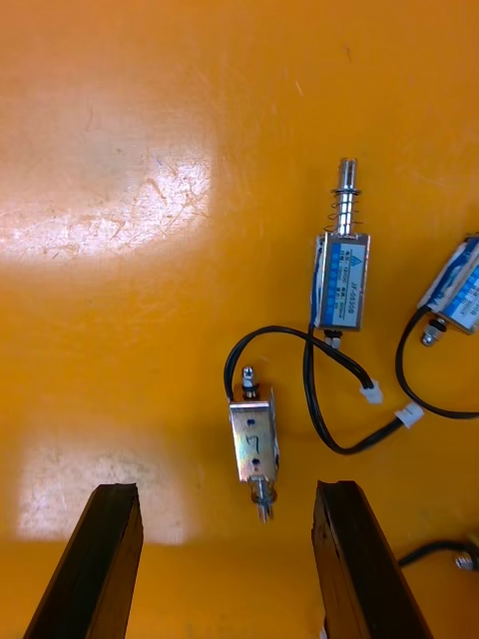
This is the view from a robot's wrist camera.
Q1. How far does the spot at <261, 313> lie from the point of view of this shot, in millimetres? Roughly is fine.
A1. 137

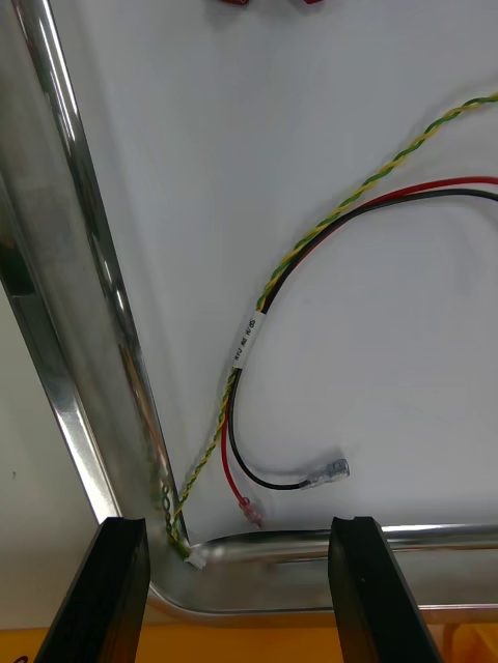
Q2. How far does the spot at <136, 81> lie from the point of view of this shot, in millimetres? Roughly is fine.
A2. 119

